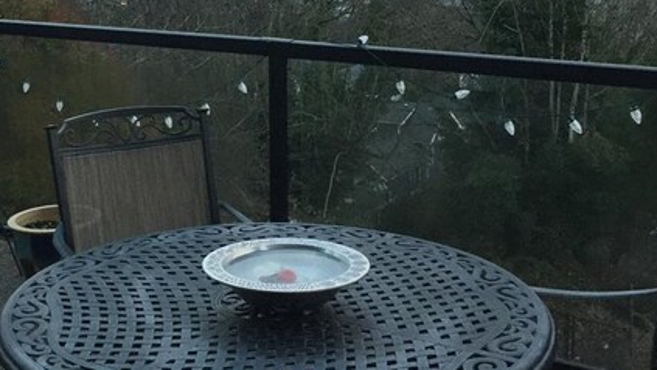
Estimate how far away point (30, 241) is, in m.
3.85
